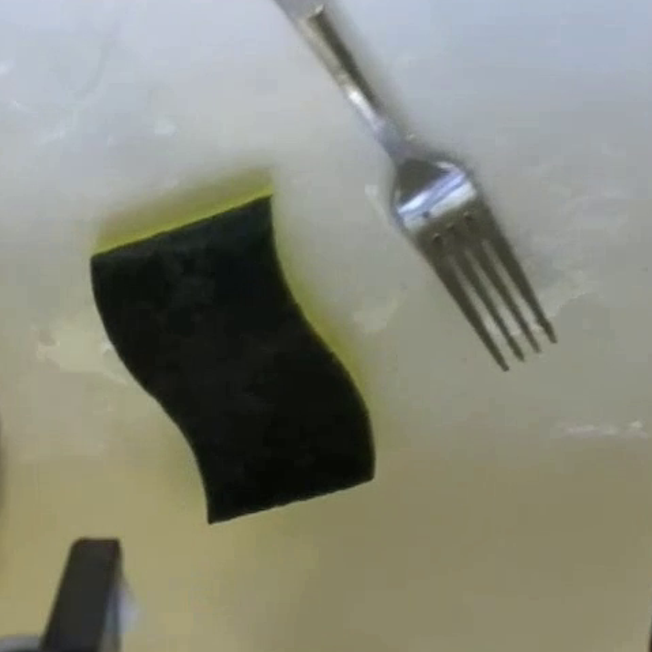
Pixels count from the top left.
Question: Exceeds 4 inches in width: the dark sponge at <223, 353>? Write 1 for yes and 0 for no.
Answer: 0

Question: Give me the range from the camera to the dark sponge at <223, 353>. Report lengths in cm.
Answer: 36.1

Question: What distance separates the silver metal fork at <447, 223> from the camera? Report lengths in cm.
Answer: 34.6

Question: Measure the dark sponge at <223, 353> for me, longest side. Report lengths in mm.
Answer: 113

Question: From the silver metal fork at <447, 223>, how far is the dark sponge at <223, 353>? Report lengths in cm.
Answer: 8.9

